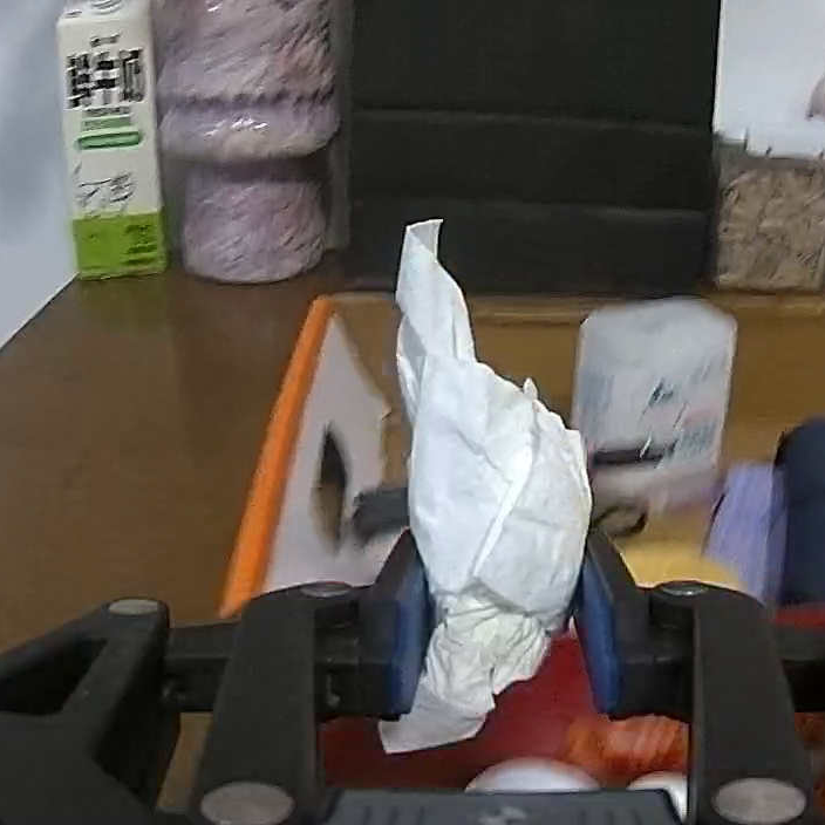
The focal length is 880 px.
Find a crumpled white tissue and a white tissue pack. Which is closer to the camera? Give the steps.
Crumpled white tissue: at (485, 489), depth ≈ 13.8 cm
White tissue pack: at (653, 401), depth ≈ 35.2 cm
Compare the depths: 13.8 < 35.2
Answer: crumpled white tissue
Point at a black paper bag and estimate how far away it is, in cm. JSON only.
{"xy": [544, 67], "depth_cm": 58.9}
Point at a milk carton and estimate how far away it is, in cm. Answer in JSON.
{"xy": [111, 124], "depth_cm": 59.8}
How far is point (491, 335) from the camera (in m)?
0.429
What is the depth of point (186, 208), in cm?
63.8
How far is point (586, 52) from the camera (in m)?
0.585
